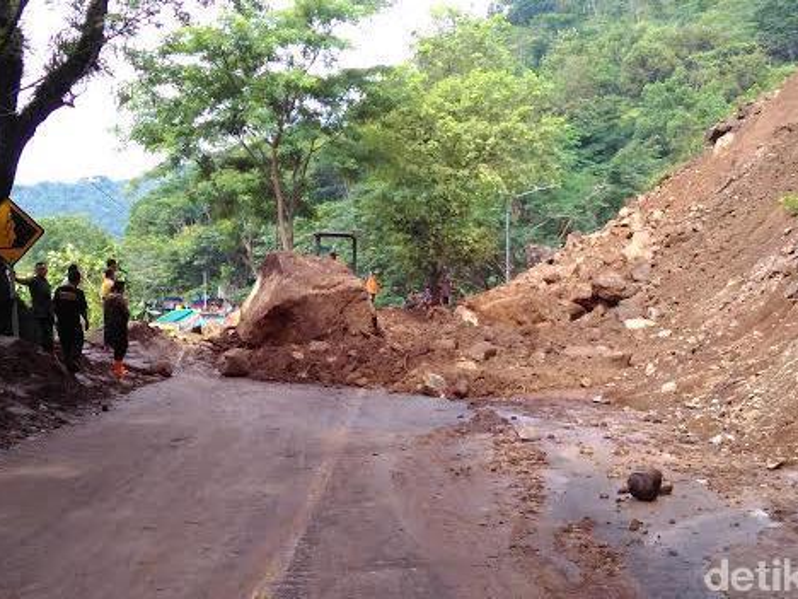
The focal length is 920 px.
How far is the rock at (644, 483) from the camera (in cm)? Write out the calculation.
Opposite edges: (626, 485), (662, 485)
Actual span ~ 29.0 cm
Span in pixels = 662 - 626 = 36 px
Depth = focal length * actual span / span in pixels = 920 * 29.0 / 36 = 741.1 cm
